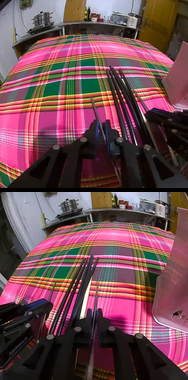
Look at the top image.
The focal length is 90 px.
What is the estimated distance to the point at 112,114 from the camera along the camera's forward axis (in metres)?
0.133

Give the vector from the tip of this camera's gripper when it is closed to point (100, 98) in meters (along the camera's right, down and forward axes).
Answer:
(0.002, -0.036, 0.024)

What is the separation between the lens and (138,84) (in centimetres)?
17.6

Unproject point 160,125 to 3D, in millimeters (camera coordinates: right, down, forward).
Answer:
(96, 44, 96)

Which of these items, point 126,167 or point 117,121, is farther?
point 117,121

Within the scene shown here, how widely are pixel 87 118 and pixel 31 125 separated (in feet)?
0.316

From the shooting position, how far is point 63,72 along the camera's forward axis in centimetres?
19.0

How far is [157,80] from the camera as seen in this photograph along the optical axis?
0.198 m

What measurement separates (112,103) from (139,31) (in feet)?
4.831

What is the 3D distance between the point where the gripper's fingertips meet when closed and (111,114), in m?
0.021

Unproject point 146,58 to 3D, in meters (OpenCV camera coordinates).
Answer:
(0.190, -0.137, 0.272)

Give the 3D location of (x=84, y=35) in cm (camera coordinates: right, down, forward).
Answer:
(-5.8, -31.3, 39.8)

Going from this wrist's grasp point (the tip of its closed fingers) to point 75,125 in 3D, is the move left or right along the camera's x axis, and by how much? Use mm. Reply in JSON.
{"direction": "left", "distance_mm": 38}

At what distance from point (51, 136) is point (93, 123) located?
0.212 ft

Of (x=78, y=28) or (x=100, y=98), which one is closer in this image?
(x=100, y=98)

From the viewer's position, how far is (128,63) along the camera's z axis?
0.223 metres

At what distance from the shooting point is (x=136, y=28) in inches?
35.07

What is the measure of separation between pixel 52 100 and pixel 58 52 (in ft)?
0.630

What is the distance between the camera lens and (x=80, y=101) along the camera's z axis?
14.6 centimetres

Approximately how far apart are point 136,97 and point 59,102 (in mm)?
141

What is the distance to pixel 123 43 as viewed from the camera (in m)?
0.343

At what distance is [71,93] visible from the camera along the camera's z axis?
6.13 inches

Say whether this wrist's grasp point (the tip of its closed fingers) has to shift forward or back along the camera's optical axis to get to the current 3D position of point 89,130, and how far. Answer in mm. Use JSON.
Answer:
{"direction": "back", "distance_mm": 33}

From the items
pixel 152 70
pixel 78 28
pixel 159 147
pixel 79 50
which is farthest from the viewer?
pixel 78 28

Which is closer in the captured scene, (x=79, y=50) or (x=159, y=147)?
(x=159, y=147)

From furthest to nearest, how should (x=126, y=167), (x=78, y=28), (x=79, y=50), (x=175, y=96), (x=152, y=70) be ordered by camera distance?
(x=78, y=28) → (x=79, y=50) → (x=152, y=70) → (x=175, y=96) → (x=126, y=167)

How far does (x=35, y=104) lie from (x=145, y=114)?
198mm
